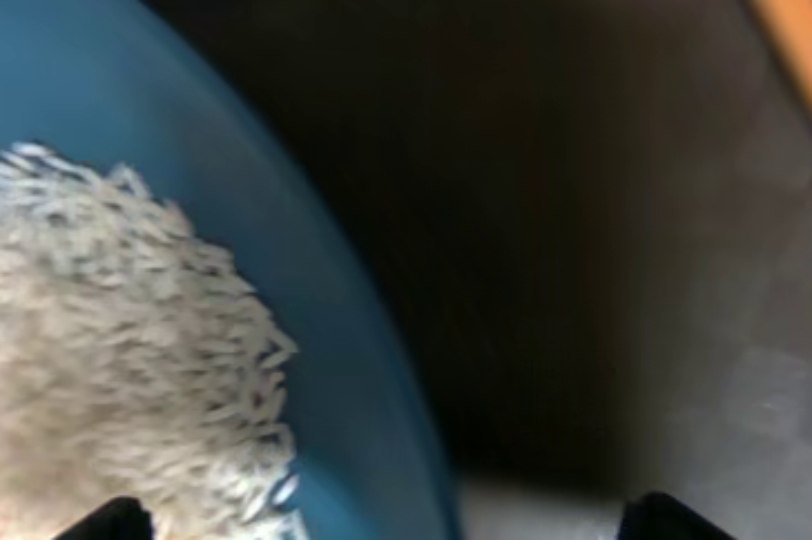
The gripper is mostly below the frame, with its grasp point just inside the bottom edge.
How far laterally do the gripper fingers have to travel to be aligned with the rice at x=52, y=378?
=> Left 2.3 inches.
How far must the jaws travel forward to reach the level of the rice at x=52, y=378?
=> Approx. 1.5 inches.
